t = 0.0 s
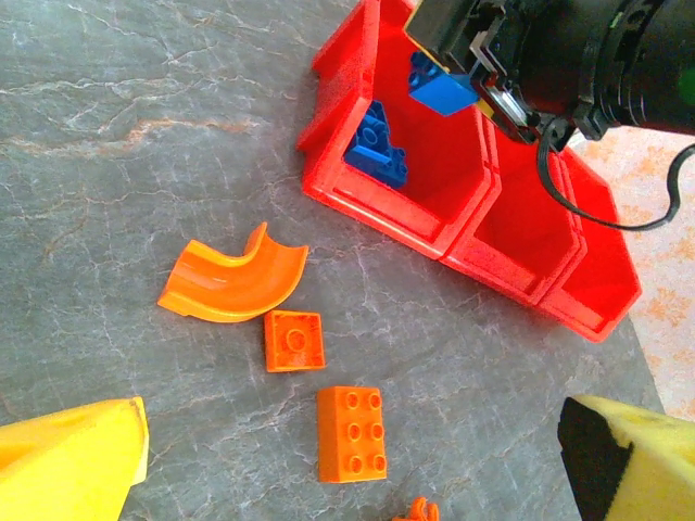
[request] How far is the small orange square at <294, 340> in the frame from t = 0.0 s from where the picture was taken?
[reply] 23.9cm.
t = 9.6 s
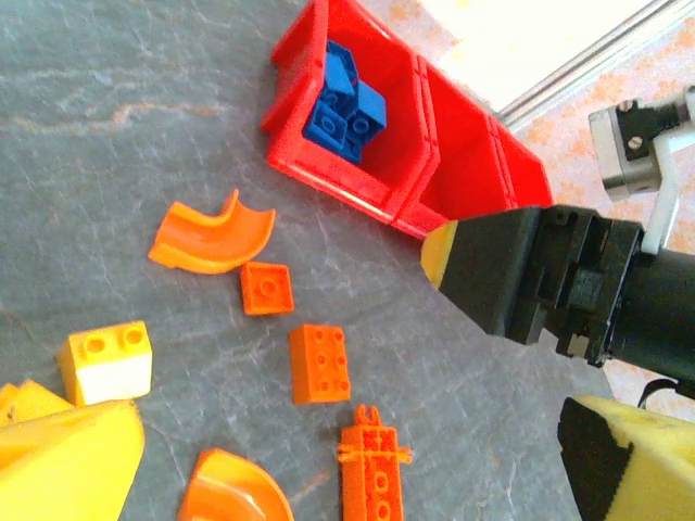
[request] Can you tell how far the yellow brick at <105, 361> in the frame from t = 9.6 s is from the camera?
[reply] 18.3cm.
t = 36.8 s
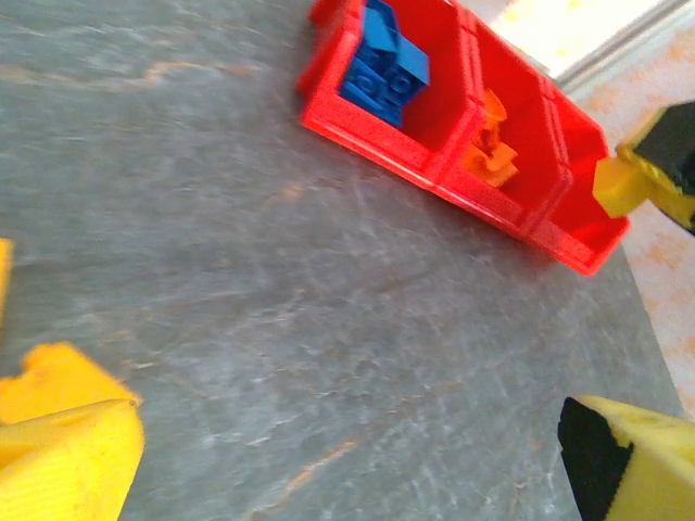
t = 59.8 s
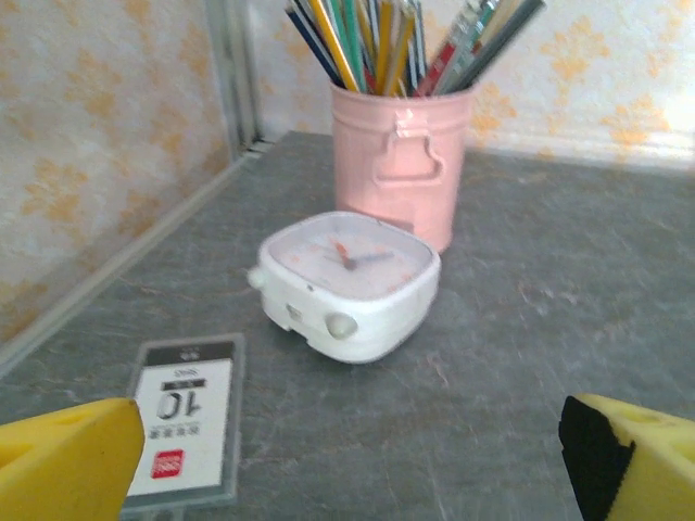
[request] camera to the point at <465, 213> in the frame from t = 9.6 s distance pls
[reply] 45.4cm.
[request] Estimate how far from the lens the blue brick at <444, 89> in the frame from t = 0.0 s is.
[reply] 26.9cm.
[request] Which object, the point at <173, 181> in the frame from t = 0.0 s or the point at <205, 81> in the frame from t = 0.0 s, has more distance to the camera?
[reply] The point at <205, 81> in the frame from t = 0.0 s.
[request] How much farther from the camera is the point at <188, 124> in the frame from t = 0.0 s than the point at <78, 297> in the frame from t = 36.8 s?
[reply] 5.9cm.
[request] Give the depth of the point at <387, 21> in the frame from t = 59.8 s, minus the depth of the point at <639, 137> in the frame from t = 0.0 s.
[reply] -41.9cm.
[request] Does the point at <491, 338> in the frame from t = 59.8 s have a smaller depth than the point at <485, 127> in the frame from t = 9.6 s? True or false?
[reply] True.
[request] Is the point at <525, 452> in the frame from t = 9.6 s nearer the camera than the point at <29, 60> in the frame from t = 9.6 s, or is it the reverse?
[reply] The point at <29, 60> in the frame from t = 9.6 s.
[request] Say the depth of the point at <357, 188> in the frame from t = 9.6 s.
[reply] 34.2cm.
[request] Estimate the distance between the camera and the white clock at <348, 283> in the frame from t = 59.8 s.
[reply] 22.2cm.
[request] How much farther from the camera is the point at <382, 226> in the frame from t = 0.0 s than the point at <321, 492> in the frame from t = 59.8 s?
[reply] 10.9cm.
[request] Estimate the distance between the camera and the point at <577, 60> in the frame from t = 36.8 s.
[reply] 73.6cm.
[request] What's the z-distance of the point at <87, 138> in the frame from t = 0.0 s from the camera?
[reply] 21.7cm.
